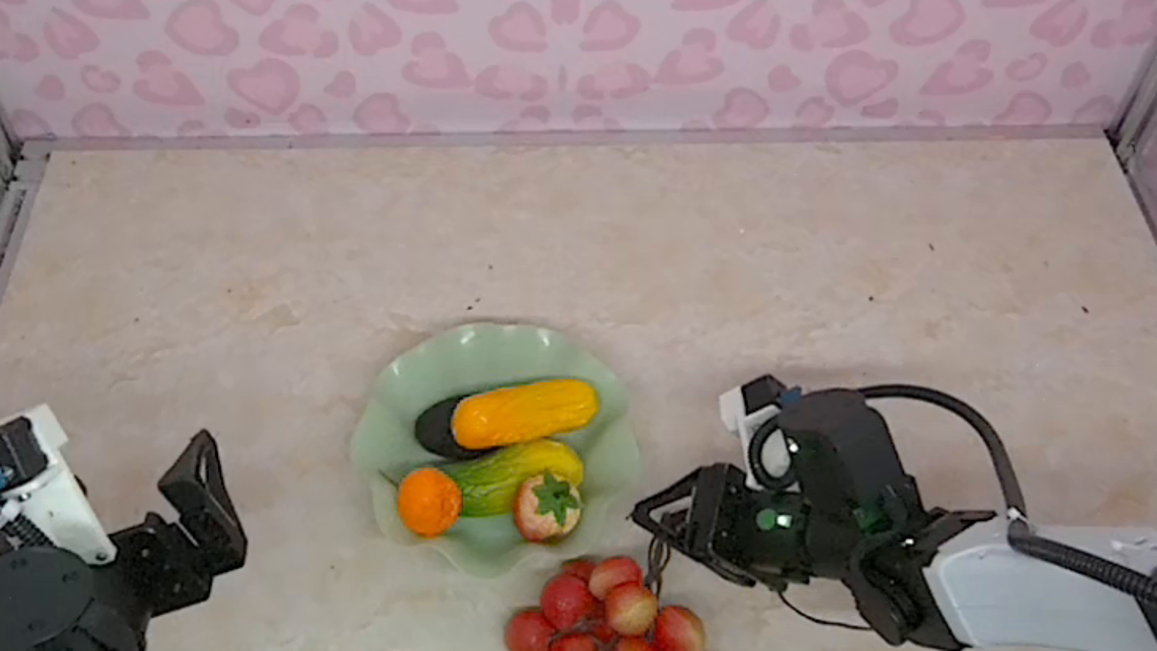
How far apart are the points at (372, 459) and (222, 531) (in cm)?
29.5
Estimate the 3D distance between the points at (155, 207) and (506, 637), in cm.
57.0
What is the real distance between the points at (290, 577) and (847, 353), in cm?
52.6
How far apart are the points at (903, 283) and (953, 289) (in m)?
0.048
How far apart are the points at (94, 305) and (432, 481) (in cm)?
40.6
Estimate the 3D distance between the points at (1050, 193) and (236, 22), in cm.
83.0
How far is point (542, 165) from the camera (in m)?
1.211
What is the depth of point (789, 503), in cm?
80.7
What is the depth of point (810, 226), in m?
1.159
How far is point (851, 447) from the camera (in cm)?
72.8
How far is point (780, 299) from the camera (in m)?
1.107
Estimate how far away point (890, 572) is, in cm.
70.4
